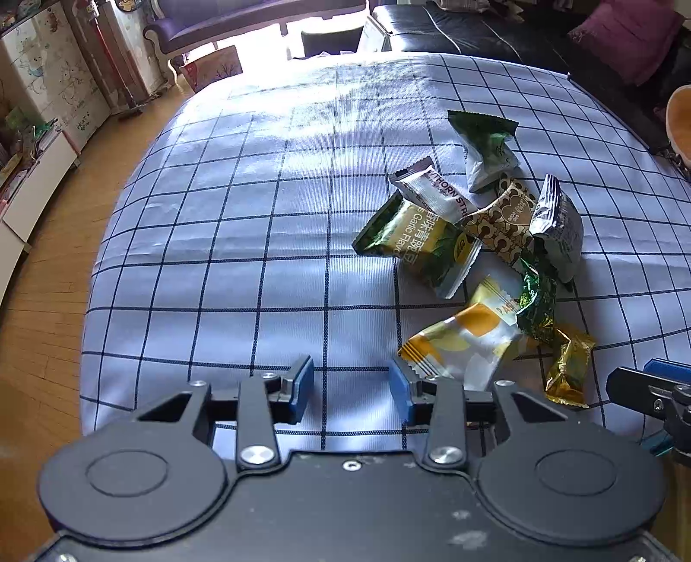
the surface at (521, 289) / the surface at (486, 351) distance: 5.8 cm.
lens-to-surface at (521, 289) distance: 18.0 cm.
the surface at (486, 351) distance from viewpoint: 14.8 cm.
